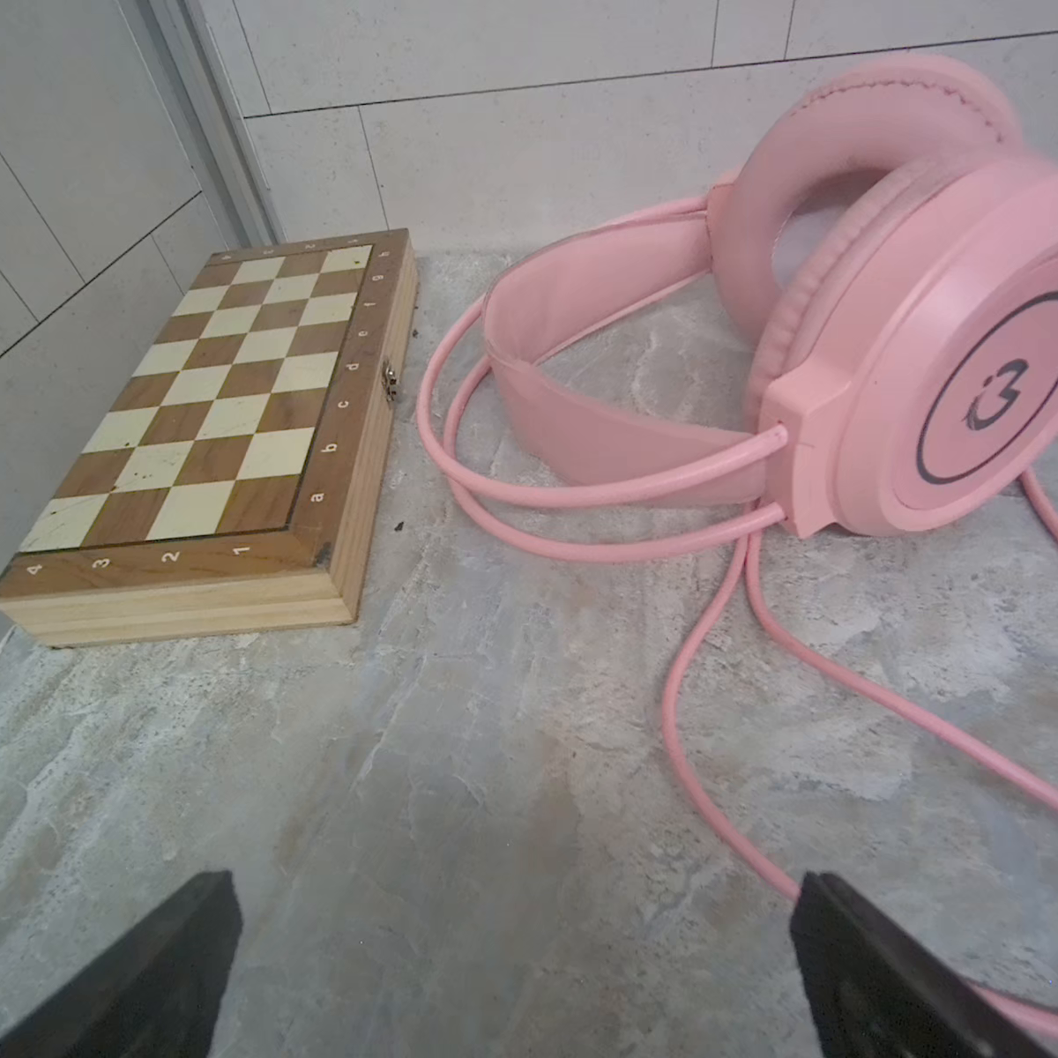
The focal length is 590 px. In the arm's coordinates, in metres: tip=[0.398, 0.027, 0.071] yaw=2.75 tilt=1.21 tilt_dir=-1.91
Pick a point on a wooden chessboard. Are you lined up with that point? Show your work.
Wooden chessboard: pixel (204, 523)
Going straight down, the gripper lands at: (542, 984)
Error right in the image: about -0.112 m
Error up in the image: about 0.127 m
Image right, in the arm's axes = (cos(yaw), sin(yaw)) = (cos(2.75), sin(2.75)) = (-0.924, 0.382)
Image up, in the arm's axes = (-sin(yaw), cos(yaw)) = (-0.382, -0.924)
Move = error right * image right + error up * image up = -0.112 * (-0.924, 0.382) + 0.127 * (-0.382, -0.924) = (0.055, -0.160) m
Goal = tip + move = (0.398, 0.027) + (0.055, -0.160) = (0.453, -0.133) m
Length of the move = sqrt(0.055^2 + (-0.160)^2) = 0.169 m
Lined up (within 0.02 m)? 0.169 >= 0.02, so no
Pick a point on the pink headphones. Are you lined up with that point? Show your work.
Pink headphones: pixel (939, 339)
Going straight down, the gripper lands at: (542, 984)
Error right in the image: about 0.108 m
Error up in the image: about 0.106 m
Image right, in the arm's axes = (cos(yaw), sin(yaw)) = (cos(2.75), sin(2.75)) = (-0.924, 0.382)
Image up, in the arm's axes = (-sin(yaw), cos(yaw)) = (-0.382, -0.924)
Move = error right * image right + error up * image up = 0.108 * (-0.924, 0.382) + 0.106 * (-0.382, -0.924) = (-0.140, -0.057) m
Goal = tip + move = (0.398, 0.027) + (-0.140, -0.057) = (0.258, -0.030) m
Length of the move = sqrt((-0.140)^2 + (-0.057)^2) = 0.151 m
Lined up (within 0.02 m)? 0.151 >= 0.02, so no
